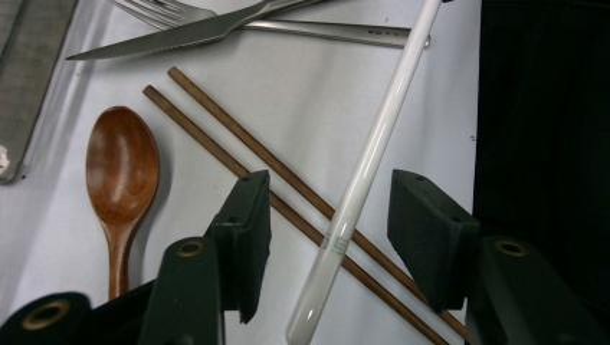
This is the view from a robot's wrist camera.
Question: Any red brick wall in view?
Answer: No

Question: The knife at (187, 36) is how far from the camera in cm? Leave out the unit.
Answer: 18.8

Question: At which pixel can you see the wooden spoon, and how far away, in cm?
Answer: (121, 161), 16.8 centimeters

